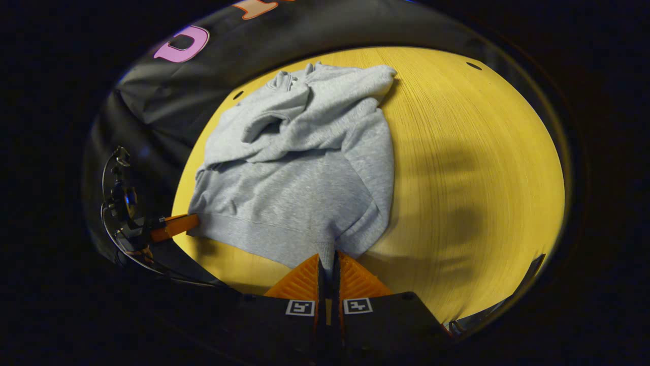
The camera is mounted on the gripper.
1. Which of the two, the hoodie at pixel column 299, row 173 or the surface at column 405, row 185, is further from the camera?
The hoodie at pixel column 299, row 173
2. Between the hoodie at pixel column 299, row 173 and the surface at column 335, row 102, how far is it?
120 mm
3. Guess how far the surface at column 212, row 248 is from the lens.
248 mm
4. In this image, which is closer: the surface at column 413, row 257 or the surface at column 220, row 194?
The surface at column 413, row 257
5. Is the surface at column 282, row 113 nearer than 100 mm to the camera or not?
No
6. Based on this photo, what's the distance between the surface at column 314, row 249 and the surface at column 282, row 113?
202 mm
